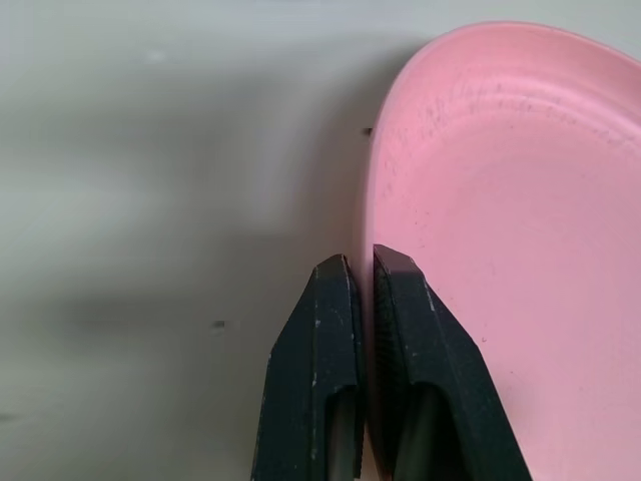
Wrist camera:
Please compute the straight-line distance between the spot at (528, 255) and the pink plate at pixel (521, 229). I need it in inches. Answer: About 0.4 inches.
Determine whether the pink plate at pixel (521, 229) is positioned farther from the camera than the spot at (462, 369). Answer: yep
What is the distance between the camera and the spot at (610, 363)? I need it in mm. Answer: The spot at (610, 363) sits about 123 millimeters away.
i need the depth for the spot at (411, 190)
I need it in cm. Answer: Somewhere near 12.3 centimeters.
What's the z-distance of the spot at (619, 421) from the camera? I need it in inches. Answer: Close to 4.6 inches.
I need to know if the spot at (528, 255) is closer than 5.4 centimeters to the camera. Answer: nope
